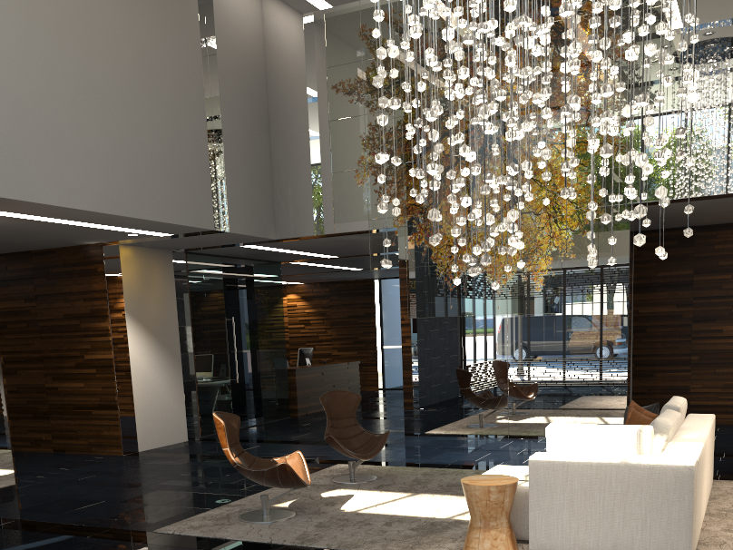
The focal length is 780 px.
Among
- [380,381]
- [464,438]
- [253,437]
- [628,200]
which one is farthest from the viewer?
[380,381]

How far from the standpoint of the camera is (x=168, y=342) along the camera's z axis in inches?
454

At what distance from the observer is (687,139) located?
29.0ft

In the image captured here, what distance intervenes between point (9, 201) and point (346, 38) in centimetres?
420

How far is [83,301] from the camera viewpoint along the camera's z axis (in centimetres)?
1073

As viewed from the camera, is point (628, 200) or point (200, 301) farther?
point (200, 301)

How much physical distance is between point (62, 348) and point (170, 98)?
12.5ft

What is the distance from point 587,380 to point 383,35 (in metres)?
4.44

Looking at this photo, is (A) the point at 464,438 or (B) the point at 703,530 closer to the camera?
(B) the point at 703,530

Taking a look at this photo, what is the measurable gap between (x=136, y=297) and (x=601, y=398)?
249 inches

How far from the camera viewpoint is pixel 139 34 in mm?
9025

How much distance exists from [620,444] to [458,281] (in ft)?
6.63

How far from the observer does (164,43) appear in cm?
939

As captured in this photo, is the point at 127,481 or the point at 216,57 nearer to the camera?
the point at 127,481

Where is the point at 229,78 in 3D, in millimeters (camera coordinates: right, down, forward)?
(-1669, -2302, 10424)

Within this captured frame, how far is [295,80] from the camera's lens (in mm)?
10991

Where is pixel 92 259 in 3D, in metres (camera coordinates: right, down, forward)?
(-3.60, -0.18, 10.68)

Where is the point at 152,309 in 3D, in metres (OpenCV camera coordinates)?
(-3.02, 0.50, 11.32)

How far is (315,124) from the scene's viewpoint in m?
10.8

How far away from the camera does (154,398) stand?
438 inches

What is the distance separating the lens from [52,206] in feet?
25.3

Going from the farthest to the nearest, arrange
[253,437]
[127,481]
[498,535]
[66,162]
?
[253,437] > [127,481] > [66,162] > [498,535]

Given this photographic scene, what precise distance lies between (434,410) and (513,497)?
16.1 feet
